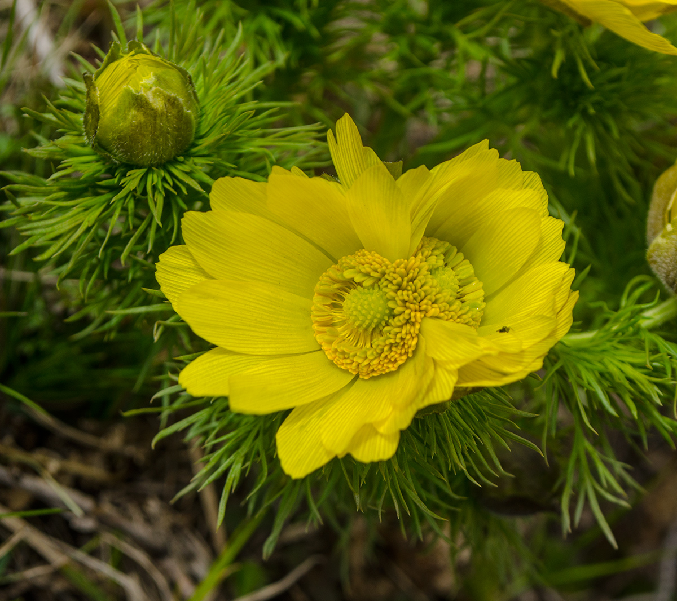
distance camera to the yellow petal at (253,251) (cm):
16
pixel (287,233) z-depth (cm):
16
distance from camera to the flower center at (390,304) (cm):
15
the flower bud at (140,107) depth (from camera) (cm):
15
true distance the flower bud at (140,107) to the flower center at (390,304) (cm):
5
